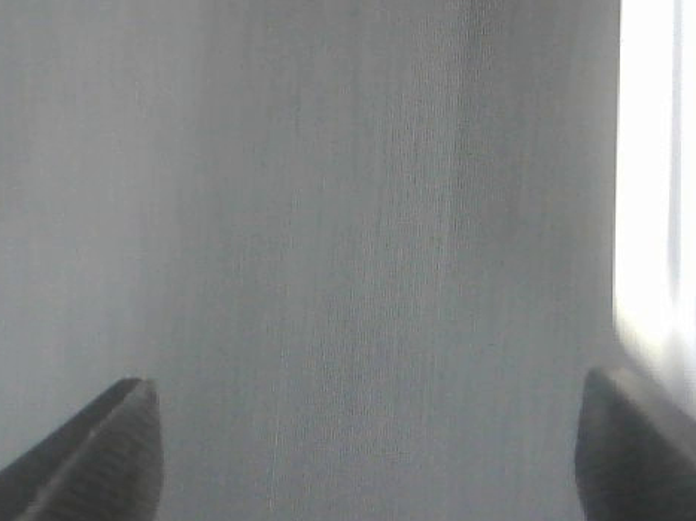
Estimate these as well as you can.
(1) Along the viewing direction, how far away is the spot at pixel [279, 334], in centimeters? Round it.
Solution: 44 cm
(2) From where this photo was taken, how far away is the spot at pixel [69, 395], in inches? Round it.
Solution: 18 in
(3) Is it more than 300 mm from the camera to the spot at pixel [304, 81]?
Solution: Yep
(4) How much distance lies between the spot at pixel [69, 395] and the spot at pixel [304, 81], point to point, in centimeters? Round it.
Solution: 24 cm
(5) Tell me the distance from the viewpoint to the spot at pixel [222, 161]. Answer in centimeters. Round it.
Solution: 45 cm
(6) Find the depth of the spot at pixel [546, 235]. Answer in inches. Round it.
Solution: 16 in
